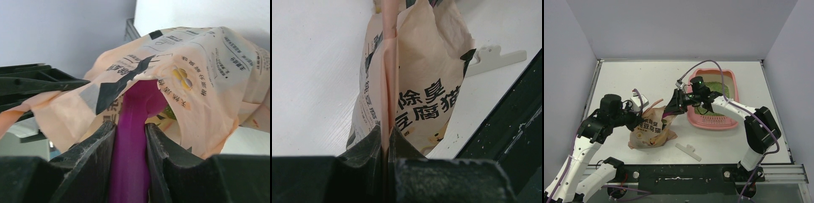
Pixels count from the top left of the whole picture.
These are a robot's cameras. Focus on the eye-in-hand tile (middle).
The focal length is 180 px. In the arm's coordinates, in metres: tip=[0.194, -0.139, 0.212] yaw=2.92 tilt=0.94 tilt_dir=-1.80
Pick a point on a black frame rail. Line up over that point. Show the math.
Black frame rail: pixel (534, 110)
Going straight down, the gripper lands at: (393, 117)
Error right in the picture ≈ 0.281 m
Error up in the picture ≈ 0.015 m
Picture right, in the arm's axes = (cos(yaw), sin(yaw)) = (cos(2.92), sin(2.92)) = (-0.976, 0.220)
Picture up, in the arm's axes = (-sin(yaw), cos(yaw)) = (-0.220, -0.976)
Move = error right · picture right + error up · picture up = 0.281 · (-0.976, 0.220) + 0.015 · (-0.220, -0.976) = (-0.278, 0.047) m
Goal = tip + move = (0.194, -0.139) + (-0.278, 0.047) = (-0.084, -0.092) m
Length of the move = √((-0.278)² + 0.047²) = 0.282 m
Lined up to begin with (within 0.02 m)? 0.282 ≥ 0.02, so no
